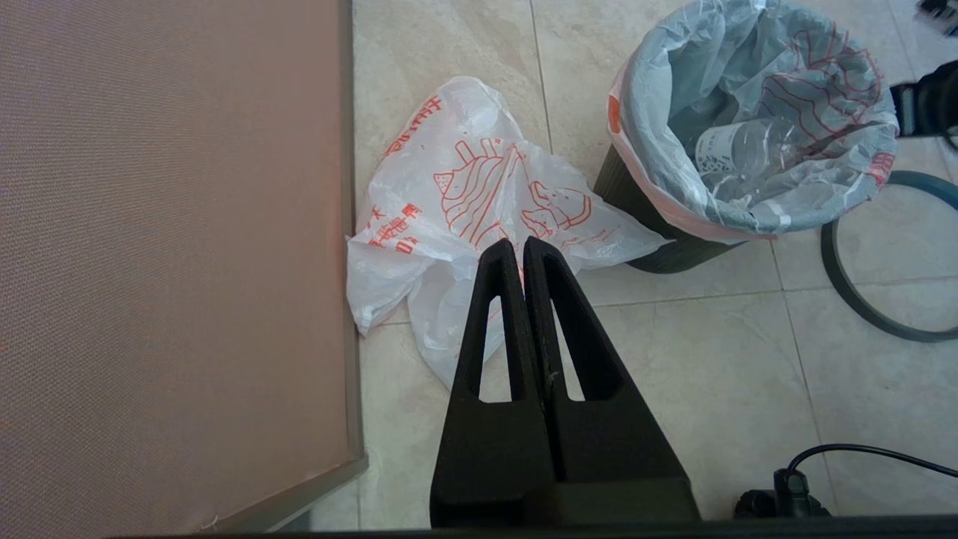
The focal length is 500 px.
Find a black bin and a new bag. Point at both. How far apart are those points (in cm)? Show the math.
Black bin: pixel (658, 247), depth: about 60.9 cm
New bag: pixel (464, 195), depth: about 66.4 cm
Gap across the image: about 25.3 cm
Depth gap = 66.4 - 60.9 = 5.5 cm
Total distance = sqrt(gap across the image^2 + depth gap^2) = sqrt(25.3^2 + 5.5^2) = 25.9 cm
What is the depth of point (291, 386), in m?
0.455
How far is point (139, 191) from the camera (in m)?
0.291
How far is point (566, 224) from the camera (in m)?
0.631
